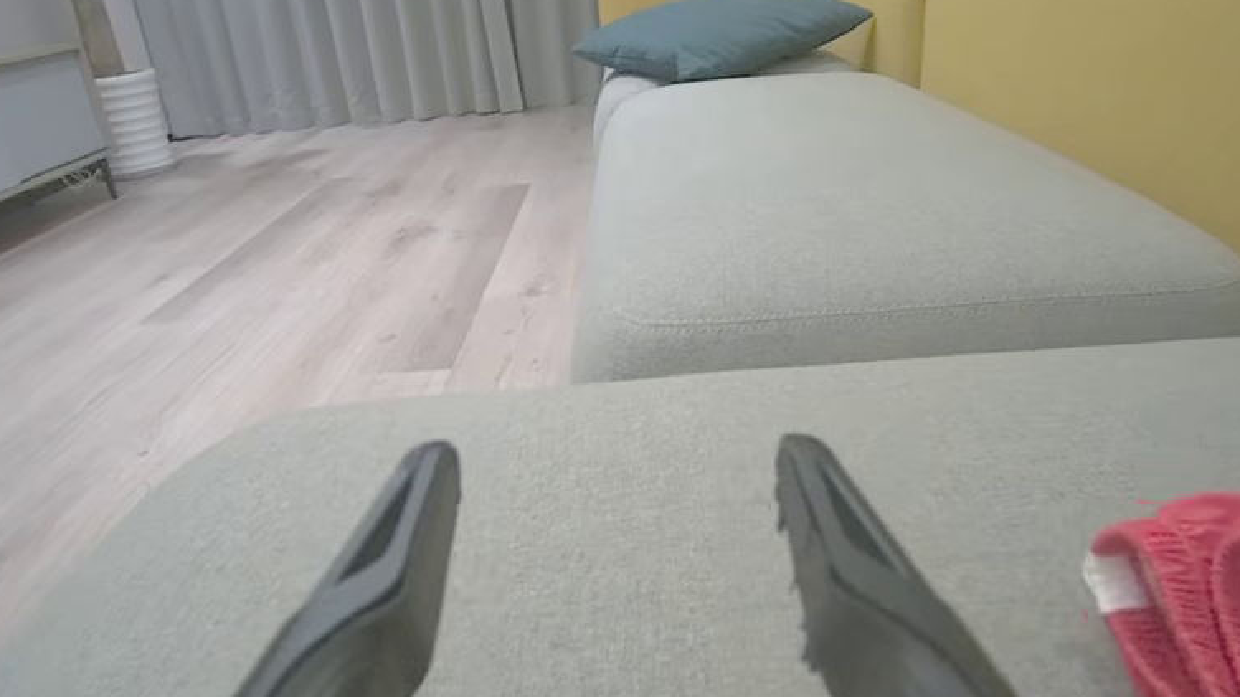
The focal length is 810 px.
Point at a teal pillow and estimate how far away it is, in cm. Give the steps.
Location: (719, 33)
Edges: (607, 66), (846, 1)
Size in the image = √((846 - 607)² + (66 - 1)²) = 248 px
Physical size ≈ 52.5 cm
Depth = focal length × physical size / size in the image = 810 × 52.5 / 248 = 171.5 cm
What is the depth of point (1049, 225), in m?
0.68
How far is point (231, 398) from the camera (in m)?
1.34
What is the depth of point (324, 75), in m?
3.63
